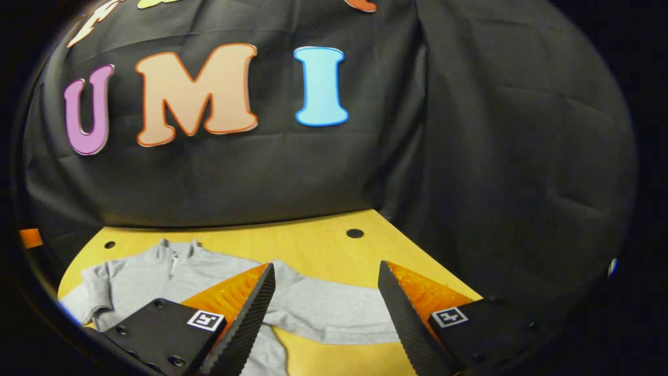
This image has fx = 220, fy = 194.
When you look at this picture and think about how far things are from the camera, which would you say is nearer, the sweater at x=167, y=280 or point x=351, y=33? The nearer one is the sweater at x=167, y=280.
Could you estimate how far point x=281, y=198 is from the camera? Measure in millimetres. Point x=281, y=198 sits about 641 mm away.
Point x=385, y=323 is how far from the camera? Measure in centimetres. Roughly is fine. Point x=385, y=323 sits about 30 cm away.
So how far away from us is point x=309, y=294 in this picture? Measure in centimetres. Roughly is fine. Close to 38 cm.
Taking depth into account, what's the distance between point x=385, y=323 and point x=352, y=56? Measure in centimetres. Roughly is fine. The distance is about 87 cm.
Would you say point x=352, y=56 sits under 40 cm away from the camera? no
